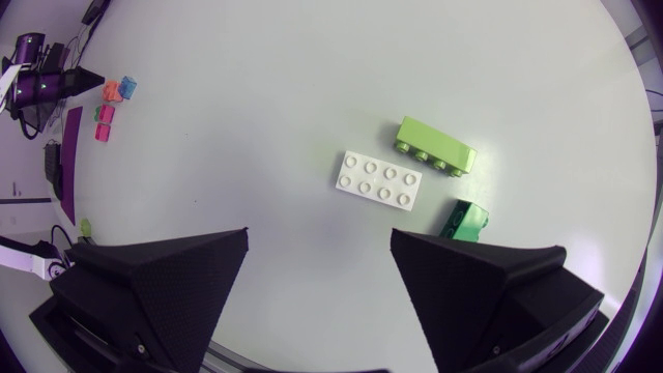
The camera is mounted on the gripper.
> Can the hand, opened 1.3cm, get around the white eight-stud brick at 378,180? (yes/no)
No
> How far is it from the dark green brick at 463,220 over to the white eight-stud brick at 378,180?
7.3cm
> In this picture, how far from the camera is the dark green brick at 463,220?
15.0cm
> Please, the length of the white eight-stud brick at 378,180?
6.3cm
